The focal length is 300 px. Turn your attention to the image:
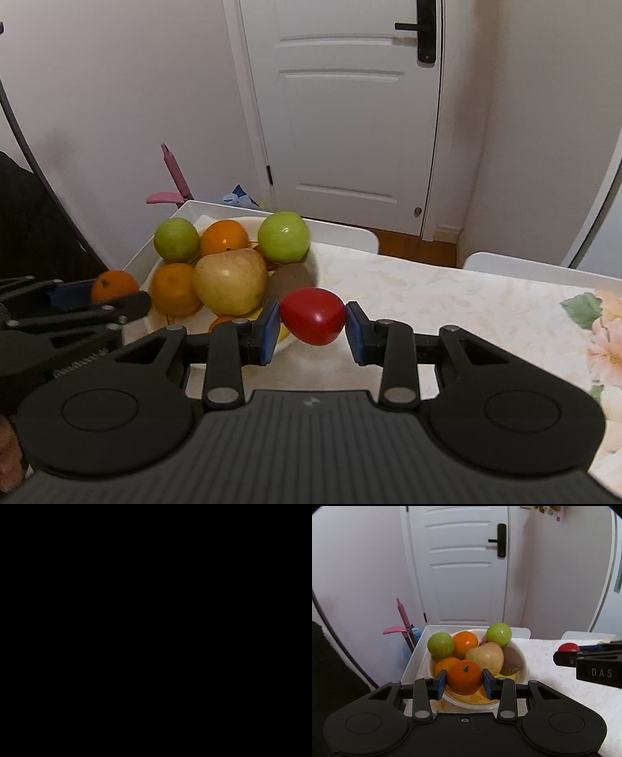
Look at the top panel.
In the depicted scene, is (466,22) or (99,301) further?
(466,22)

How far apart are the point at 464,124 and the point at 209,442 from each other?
1.190 meters

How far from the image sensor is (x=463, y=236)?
1.255 meters

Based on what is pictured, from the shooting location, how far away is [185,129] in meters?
0.929

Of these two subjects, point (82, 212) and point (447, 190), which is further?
point (447, 190)

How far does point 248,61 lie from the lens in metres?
1.048

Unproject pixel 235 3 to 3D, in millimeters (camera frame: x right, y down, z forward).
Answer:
(-297, -972, 856)

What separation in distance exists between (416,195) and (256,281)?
3.741 feet

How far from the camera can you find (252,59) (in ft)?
3.416

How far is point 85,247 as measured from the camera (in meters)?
0.471

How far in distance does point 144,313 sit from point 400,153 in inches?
45.73

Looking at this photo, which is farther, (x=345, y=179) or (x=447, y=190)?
(x=345, y=179)

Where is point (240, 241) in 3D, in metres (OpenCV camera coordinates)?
(-0.077, -0.011, 0.328)

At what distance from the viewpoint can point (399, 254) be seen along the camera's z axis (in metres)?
1.369

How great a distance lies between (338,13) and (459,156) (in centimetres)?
71.6

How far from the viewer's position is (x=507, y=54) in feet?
1.899

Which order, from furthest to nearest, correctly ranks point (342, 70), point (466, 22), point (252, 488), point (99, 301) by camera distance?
point (342, 70) > point (466, 22) > point (99, 301) > point (252, 488)

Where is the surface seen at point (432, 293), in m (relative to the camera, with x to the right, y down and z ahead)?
(0.131, 0.046, 0.307)

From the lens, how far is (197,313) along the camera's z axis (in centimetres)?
30.8

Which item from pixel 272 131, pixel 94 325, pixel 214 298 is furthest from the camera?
pixel 272 131

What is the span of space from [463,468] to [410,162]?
1249 millimetres

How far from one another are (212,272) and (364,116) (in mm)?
1029

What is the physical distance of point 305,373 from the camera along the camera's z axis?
0.261m
